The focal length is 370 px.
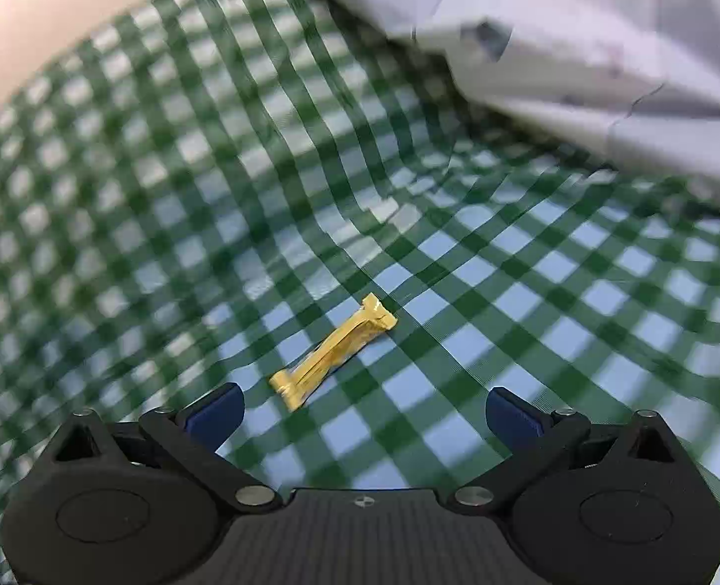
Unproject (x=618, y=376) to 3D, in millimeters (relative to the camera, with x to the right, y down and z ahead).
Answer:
(184, 59, 212)

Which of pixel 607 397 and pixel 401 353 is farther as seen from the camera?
pixel 401 353

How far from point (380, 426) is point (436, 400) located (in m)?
0.045

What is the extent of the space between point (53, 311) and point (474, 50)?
0.606m

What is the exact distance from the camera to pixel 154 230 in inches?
15.23

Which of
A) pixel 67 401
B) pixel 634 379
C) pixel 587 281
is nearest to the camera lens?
pixel 634 379

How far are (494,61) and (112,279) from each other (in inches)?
20.83

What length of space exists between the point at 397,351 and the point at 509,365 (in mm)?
95

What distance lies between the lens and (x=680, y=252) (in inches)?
9.91

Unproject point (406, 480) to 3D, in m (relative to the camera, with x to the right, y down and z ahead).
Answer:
(0.031, 0.125, 0.225)

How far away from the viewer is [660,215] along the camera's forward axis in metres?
0.290

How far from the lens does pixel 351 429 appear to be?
10.57 inches

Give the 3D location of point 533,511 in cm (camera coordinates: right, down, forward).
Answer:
(2.8, 3.5, 4.8)

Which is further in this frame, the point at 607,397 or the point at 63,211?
the point at 63,211

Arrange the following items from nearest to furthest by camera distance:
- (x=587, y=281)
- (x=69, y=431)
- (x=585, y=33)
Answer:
1. (x=69, y=431)
2. (x=587, y=281)
3. (x=585, y=33)

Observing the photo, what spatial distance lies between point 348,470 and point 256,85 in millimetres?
435

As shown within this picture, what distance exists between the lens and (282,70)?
41.1 cm

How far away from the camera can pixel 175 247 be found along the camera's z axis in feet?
1.315

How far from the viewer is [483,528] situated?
0.047 meters

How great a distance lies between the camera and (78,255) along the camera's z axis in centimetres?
34.9

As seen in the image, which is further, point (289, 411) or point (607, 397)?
point (289, 411)

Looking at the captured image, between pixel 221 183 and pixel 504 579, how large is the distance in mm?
447

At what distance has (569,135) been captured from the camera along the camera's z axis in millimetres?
374
